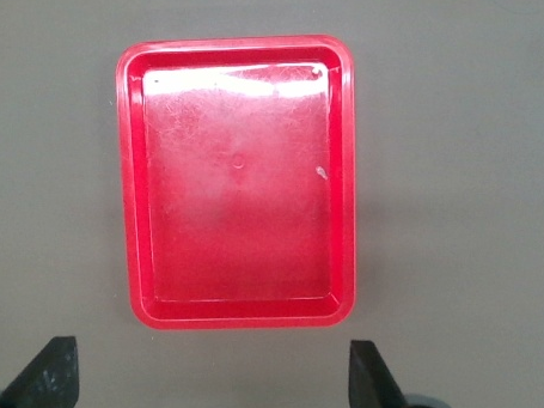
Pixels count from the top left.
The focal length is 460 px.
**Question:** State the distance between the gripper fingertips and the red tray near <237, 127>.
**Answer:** 40.3 centimetres.

